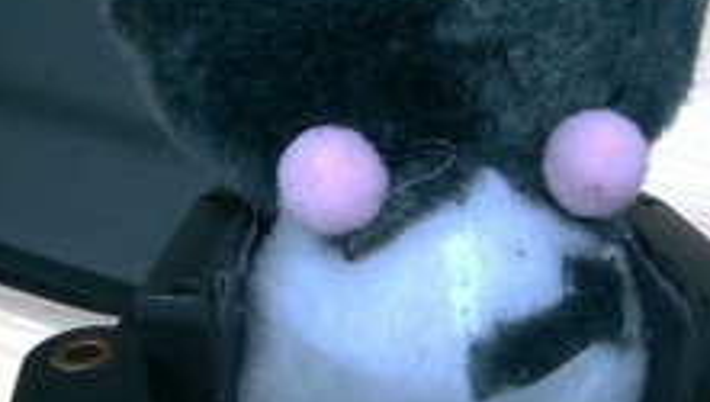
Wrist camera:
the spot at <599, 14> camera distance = 3 inches.
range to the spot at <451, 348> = 3 inches.
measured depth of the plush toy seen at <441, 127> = 3 inches.
